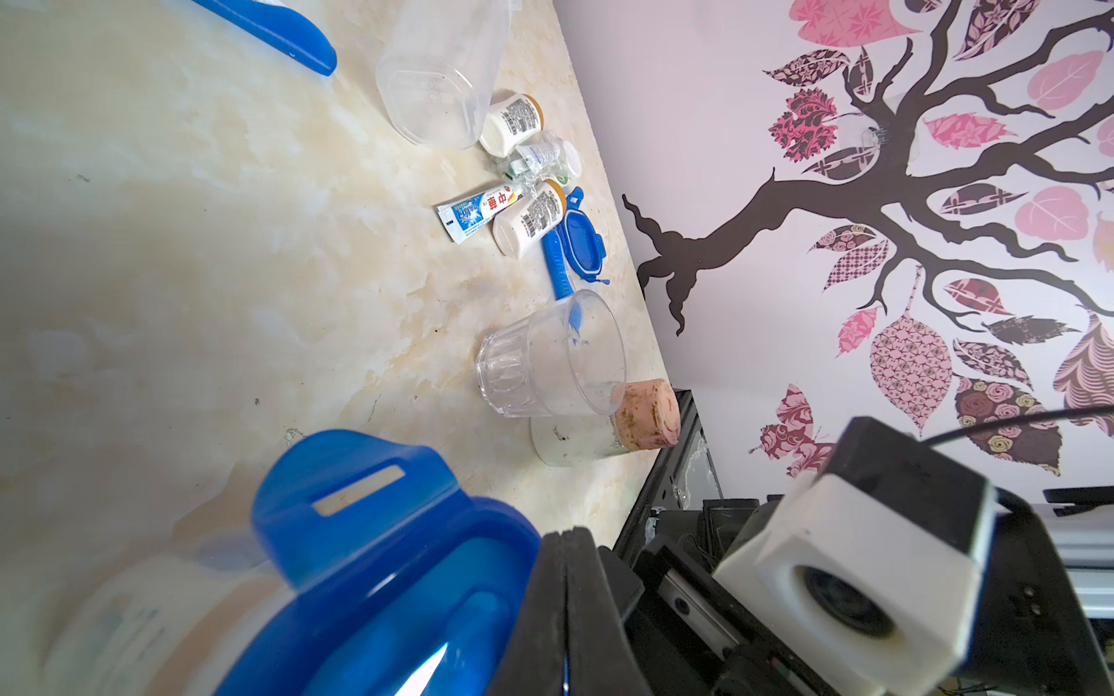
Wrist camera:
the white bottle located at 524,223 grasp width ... 0.04 m
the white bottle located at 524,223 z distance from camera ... 0.35 m
